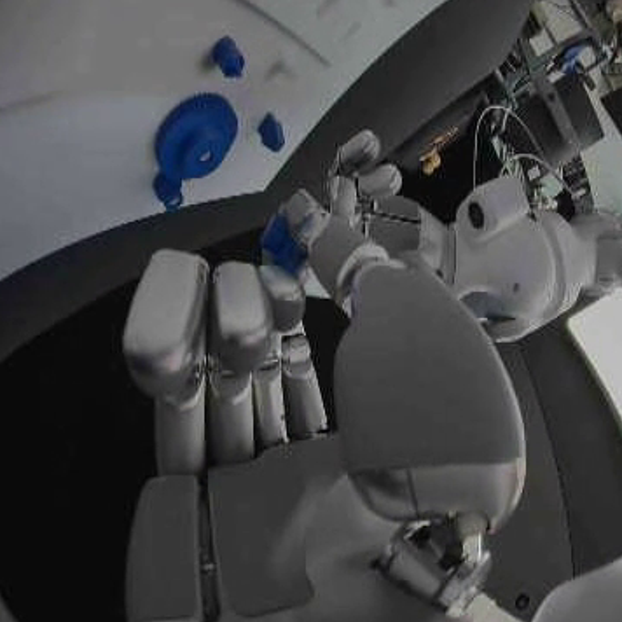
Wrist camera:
The camera depth at the spot at pixel (x=306, y=123) is 0.221 m.
From the viewpoint of this photo, the spot at pixel (x=144, y=219) is 0.187 m away.
The camera sees the spot at pixel (x=414, y=55) at a depth of 0.202 m.
Comparing how far the spot at pixel (x=114, y=255) and the spot at pixel (x=172, y=187) are from the camera, the nearer is the spot at pixel (x=172, y=187).
The distance between the lens and the spot at pixel (x=409, y=67) is 0.223 m.
distance from the spot at pixel (x=409, y=67) to the spot at pixel (x=414, y=55) is roughly 0.021 m
Measured from the camera, the spot at pixel (x=182, y=131) is 0.118 m away.
